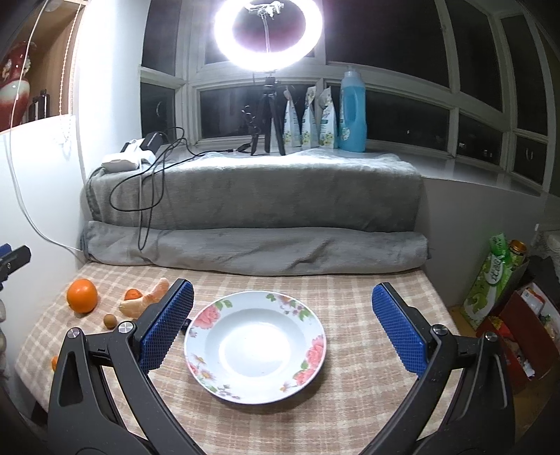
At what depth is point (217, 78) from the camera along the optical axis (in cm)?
92.1

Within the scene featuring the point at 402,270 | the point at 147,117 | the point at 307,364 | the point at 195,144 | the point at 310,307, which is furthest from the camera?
the point at 195,144

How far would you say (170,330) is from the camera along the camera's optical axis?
78 mm

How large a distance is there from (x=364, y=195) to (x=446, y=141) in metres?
1.179

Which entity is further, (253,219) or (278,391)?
(253,219)

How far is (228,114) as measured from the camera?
1073 mm

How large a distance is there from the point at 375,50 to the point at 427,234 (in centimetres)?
107.9

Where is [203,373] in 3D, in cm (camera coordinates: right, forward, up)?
(-9.0, 19.0, -17.6)

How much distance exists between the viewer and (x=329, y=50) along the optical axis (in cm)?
86.2

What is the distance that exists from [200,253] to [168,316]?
13.13 inches

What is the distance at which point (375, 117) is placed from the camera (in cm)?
101.0

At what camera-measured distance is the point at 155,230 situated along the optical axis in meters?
0.425

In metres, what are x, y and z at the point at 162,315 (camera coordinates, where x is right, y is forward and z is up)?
(-0.050, 0.074, -0.039)

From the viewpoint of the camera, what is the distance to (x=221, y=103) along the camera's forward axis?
1038 millimetres

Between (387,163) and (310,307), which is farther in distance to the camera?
(387,163)

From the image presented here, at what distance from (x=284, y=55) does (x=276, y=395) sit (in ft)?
2.017

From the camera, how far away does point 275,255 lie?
0.400 metres

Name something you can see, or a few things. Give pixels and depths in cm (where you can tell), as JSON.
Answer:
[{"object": "ring light", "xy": [267, 31]}, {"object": "white flowered plate", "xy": [256, 347], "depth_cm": 25.2}, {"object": "green carton", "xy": [498, 277]}]
